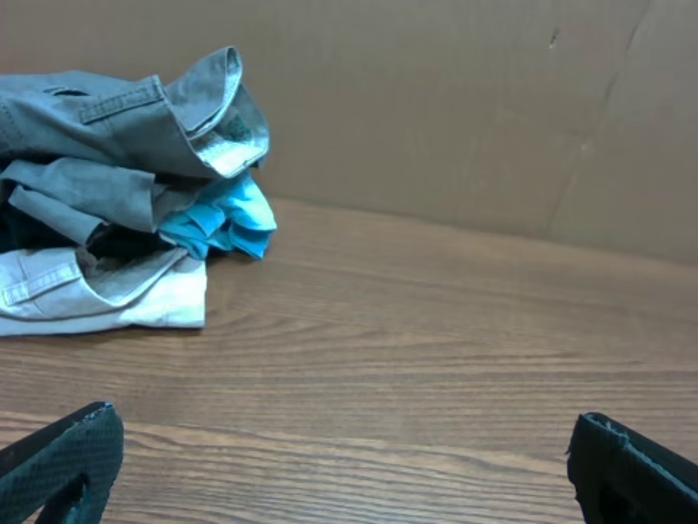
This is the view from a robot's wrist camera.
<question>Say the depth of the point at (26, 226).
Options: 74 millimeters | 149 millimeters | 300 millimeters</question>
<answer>300 millimeters</answer>
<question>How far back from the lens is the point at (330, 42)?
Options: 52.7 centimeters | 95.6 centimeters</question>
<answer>52.7 centimeters</answer>
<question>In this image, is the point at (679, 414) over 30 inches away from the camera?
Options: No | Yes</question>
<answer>No</answer>
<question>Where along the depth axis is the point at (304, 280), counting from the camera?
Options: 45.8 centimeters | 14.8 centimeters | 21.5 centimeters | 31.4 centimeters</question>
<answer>45.8 centimeters</answer>
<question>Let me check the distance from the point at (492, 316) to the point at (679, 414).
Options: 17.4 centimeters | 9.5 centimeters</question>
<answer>17.4 centimeters</answer>
